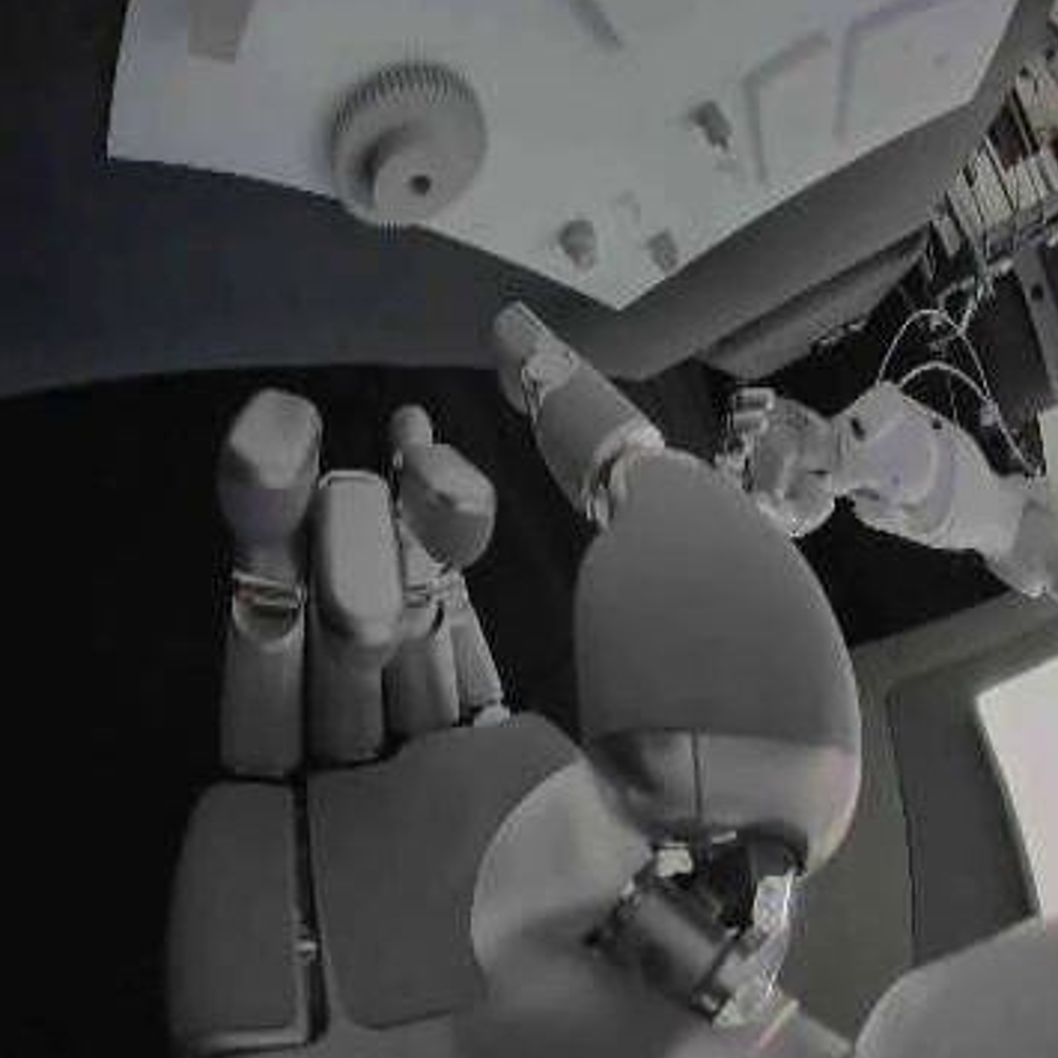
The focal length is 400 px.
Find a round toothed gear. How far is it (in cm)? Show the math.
Pixel: (409, 138)
Edge pixels: (408, 64), (408, 222)
Span in the image = 222 - 64 = 158 px
True span ≈ 4.8 cm
Distance = focal length × true span / span in the image = 400 × 4.8 / 158 = 12.2 cm
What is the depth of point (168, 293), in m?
0.14
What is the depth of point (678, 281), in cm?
37.7
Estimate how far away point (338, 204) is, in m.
0.15
